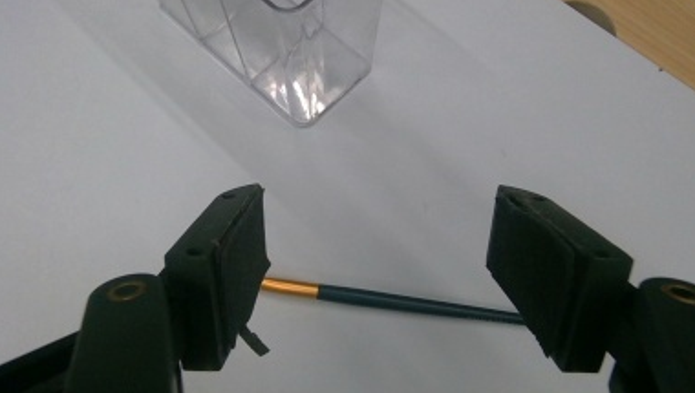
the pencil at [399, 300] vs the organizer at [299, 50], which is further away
pencil
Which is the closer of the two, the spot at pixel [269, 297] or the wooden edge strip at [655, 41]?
spot at pixel [269, 297]
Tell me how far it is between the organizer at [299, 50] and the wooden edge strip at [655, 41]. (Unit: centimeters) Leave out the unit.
26.5
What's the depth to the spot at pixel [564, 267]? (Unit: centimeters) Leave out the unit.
7.3
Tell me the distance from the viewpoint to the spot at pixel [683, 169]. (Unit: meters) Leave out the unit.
0.221
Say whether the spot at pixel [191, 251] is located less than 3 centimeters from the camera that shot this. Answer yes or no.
no
